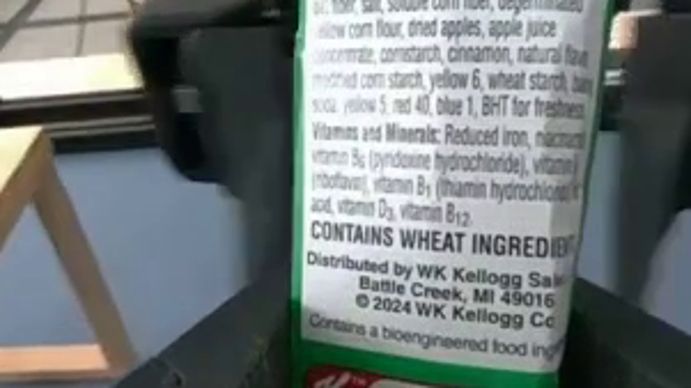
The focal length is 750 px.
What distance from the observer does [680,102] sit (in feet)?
0.512

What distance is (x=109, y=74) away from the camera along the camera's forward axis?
720 mm

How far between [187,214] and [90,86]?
232mm

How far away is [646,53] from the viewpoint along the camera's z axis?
6.39 inches

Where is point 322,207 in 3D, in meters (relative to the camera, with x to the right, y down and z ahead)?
(-0.003, 0.001, 0.084)

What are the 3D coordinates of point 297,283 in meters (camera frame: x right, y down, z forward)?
(-0.006, 0.010, 0.088)

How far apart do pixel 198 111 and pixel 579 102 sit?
13.5 cm

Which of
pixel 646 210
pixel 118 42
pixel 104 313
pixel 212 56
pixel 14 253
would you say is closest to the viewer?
pixel 646 210

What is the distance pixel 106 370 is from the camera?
0.437 m

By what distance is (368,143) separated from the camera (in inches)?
3.19

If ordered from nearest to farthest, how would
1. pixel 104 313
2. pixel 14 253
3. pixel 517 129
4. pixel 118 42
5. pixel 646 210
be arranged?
pixel 517 129 → pixel 646 210 → pixel 104 313 → pixel 14 253 → pixel 118 42

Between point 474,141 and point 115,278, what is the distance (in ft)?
1.535

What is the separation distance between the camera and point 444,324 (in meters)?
0.082

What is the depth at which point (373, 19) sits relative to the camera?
7.9cm

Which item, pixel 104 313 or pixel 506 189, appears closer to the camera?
pixel 506 189

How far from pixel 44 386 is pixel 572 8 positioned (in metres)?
0.441

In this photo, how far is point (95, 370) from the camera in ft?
1.436

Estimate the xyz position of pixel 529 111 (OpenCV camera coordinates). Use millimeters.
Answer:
(19, -8, 75)

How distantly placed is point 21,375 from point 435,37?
1.432 ft

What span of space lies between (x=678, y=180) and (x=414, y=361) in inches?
3.53

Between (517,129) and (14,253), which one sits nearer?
(517,129)

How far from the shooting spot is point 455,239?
0.260 feet
